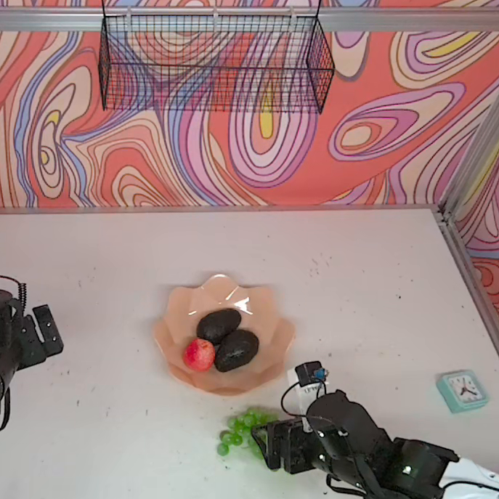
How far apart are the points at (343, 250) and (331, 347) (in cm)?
26.4
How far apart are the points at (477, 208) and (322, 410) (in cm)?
78.8
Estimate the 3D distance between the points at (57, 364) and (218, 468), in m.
0.344
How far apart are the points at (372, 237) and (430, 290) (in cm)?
18.2
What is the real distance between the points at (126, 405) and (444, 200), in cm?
89.9
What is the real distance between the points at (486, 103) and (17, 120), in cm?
95.6
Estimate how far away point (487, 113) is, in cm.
109.4
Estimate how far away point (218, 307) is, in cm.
102.8
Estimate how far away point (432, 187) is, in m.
1.260
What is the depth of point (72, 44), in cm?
97.9
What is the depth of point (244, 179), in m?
1.230
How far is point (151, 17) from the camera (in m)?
0.900
